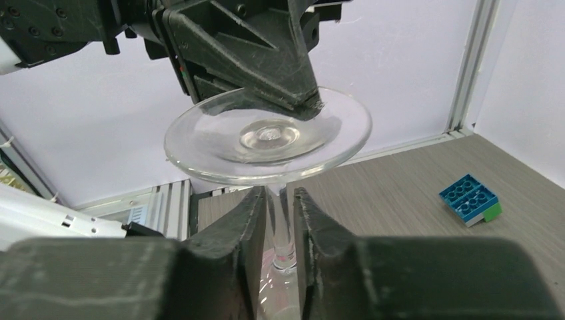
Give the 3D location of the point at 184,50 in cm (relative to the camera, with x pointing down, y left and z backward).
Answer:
(-5.5, 5.0, -14.4)

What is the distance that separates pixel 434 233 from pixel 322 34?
43.6 cm

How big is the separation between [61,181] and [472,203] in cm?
83.1

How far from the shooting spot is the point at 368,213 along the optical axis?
555mm

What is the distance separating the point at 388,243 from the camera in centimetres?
3.5

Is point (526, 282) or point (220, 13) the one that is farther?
point (220, 13)

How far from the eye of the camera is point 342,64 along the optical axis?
0.63 metres

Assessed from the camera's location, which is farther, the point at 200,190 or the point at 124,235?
the point at 200,190

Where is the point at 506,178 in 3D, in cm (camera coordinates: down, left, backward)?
(3.6, -45.5, -58.4)

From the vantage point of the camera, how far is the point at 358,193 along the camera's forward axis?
60.3cm

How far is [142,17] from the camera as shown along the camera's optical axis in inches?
7.94

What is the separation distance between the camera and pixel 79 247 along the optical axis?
34mm

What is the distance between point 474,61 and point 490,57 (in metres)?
0.03

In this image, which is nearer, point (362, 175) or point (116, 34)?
point (116, 34)

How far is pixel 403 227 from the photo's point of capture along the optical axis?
0.52 meters

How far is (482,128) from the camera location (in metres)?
0.71

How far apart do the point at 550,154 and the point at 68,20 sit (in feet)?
2.55

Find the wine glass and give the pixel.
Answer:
(220, 140)
